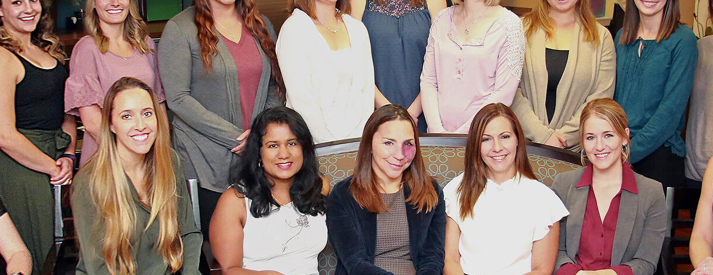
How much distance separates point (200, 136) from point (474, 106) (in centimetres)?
105

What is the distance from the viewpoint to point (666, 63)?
9.88 ft

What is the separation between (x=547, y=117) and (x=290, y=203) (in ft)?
3.77

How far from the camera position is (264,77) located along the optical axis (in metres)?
3.05

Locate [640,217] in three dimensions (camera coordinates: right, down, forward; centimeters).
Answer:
(92, 26, 262)

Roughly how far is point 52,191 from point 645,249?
2015mm

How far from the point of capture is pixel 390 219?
2.67 meters

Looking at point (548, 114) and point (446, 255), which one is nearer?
point (446, 255)

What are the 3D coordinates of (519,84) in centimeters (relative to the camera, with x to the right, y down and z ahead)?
(65, -21, 320)

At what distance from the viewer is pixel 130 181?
2.52 metres

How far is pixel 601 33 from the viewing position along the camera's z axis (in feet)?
10.3

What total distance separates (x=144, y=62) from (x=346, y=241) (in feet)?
3.38

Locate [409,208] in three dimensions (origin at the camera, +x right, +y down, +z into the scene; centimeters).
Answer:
(17, 23, 266)

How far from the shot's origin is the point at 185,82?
290cm

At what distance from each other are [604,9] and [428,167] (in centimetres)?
434

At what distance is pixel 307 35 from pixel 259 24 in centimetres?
22

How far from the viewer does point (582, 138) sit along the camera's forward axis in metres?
2.65

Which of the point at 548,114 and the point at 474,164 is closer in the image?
the point at 474,164

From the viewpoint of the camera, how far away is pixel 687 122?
3.23 m

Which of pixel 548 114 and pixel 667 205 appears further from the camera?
pixel 548 114

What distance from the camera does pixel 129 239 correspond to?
96.4 inches
